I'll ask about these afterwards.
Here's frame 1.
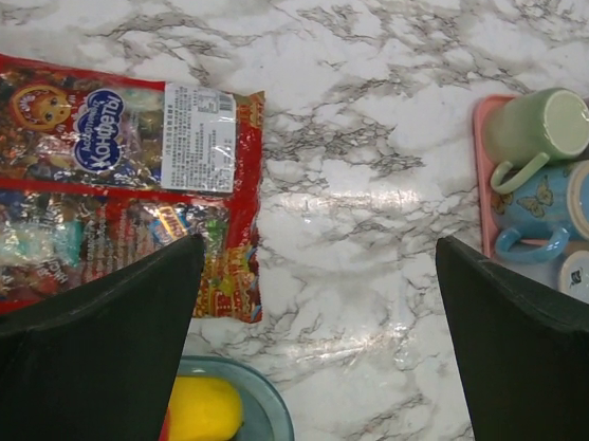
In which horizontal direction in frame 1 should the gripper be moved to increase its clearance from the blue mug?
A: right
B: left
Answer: B
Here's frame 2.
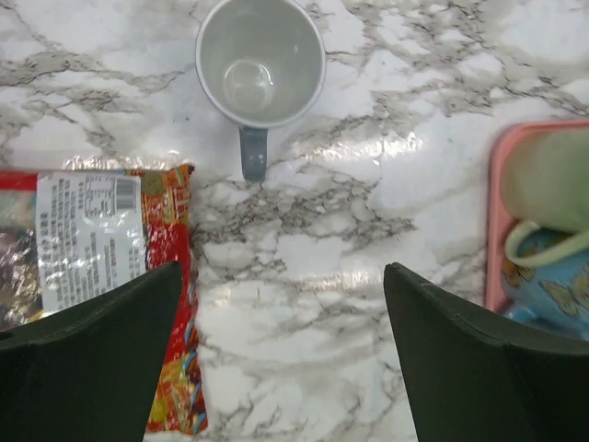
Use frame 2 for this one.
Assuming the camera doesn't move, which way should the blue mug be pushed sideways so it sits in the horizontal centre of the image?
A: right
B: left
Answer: B
